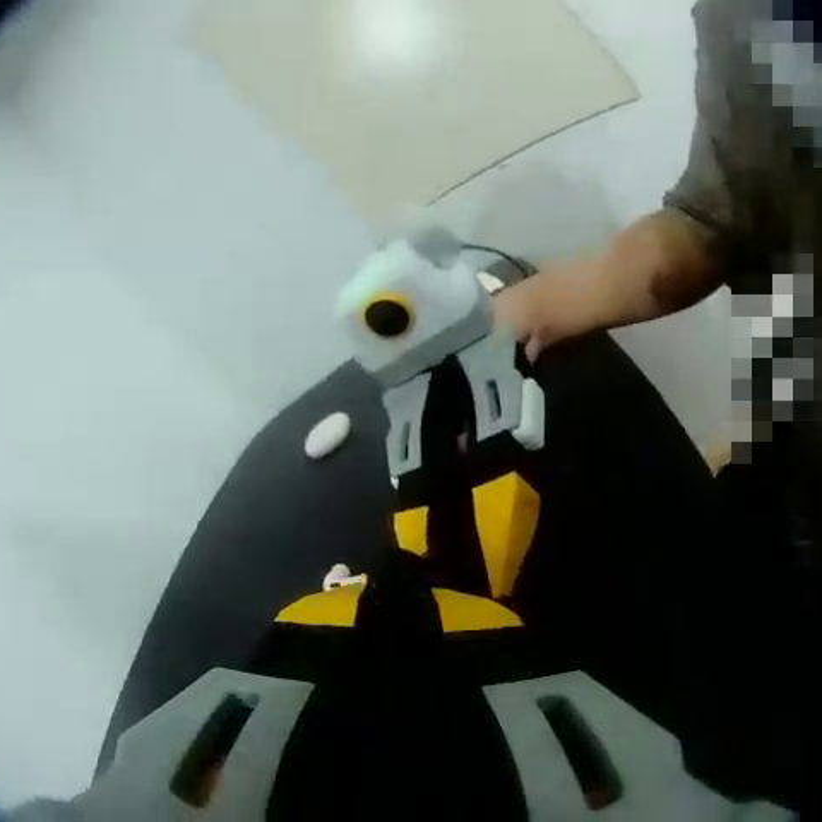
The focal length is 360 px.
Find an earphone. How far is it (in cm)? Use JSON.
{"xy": [326, 437], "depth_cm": 39.8}
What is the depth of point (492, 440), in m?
0.155
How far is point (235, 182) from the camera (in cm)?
51.9
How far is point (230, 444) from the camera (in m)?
0.767
